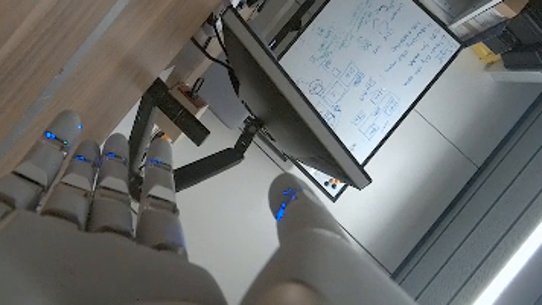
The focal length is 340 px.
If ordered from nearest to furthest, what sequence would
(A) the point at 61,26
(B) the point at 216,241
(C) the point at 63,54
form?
(A) the point at 61,26 < (C) the point at 63,54 < (B) the point at 216,241

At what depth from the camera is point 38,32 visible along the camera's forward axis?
0.696 ft

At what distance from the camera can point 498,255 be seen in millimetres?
2013

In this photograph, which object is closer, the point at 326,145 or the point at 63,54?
the point at 63,54

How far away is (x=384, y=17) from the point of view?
90.03 inches

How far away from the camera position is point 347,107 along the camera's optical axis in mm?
2205

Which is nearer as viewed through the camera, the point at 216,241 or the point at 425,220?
the point at 216,241

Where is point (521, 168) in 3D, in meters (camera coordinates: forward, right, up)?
(2.337, 1.343, -0.083)

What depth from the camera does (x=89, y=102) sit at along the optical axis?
1.198 ft

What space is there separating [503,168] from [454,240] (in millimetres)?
527

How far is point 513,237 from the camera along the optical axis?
2.034 m

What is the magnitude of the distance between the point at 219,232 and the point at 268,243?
32.3 centimetres

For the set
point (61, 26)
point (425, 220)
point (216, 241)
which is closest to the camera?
point (61, 26)

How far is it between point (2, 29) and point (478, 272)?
2.251m

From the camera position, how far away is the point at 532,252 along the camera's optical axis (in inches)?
68.81

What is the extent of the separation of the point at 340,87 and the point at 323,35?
30.9 centimetres

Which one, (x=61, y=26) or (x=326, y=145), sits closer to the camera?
(x=61, y=26)

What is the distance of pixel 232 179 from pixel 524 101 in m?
1.912

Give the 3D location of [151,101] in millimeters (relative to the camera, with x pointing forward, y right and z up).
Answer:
(590, -221, 88)

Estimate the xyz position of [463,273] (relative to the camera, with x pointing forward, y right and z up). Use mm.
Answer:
(2057, 938, -576)

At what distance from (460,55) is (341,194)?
114.0 centimetres

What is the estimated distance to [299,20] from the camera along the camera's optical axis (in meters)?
2.208

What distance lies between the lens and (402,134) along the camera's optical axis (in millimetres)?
2478
